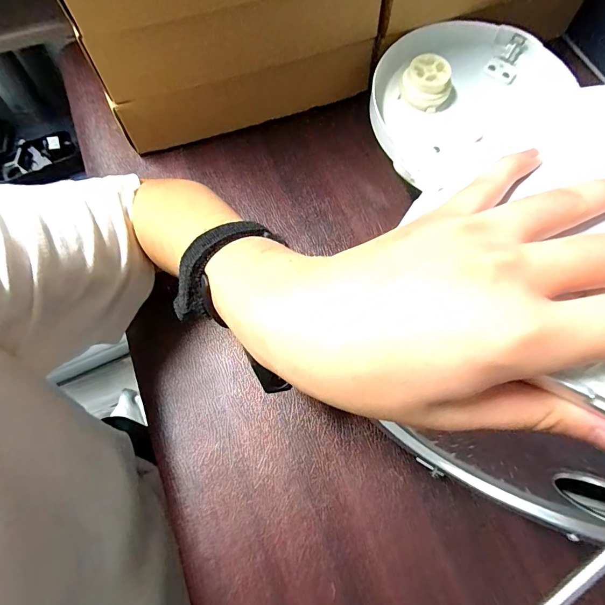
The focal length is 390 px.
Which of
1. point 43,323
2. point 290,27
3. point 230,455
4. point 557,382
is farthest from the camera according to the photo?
point 290,27

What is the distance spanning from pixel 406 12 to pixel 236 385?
402mm

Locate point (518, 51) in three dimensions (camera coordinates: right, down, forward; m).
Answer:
(0.236, -0.274, 0.426)

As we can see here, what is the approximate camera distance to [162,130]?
0.415 meters

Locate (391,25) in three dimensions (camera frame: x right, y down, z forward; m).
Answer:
(0.090, -0.282, 0.396)

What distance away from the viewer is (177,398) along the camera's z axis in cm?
33.0

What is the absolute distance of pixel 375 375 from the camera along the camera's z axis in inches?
5.16

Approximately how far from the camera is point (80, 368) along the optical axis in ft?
1.495

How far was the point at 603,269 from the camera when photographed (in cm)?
11.7

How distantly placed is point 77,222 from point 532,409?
0.870 feet

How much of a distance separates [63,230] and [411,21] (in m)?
0.398

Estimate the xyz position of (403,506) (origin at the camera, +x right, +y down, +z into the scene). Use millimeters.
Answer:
(78, 157, 301)

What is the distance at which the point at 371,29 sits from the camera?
0.392 metres

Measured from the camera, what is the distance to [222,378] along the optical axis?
33.8cm

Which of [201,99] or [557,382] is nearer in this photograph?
[557,382]

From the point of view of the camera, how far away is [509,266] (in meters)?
0.116

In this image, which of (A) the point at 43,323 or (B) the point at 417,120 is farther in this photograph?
(B) the point at 417,120

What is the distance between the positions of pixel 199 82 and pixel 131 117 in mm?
79

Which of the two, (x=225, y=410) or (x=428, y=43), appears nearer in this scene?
(x=225, y=410)

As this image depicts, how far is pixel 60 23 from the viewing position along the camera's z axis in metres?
0.467

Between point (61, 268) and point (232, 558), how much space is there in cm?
23.7

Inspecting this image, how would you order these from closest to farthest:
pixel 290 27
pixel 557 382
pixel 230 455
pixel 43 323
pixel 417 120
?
pixel 557 382
pixel 43 323
pixel 230 455
pixel 290 27
pixel 417 120

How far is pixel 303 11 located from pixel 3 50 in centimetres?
39.7
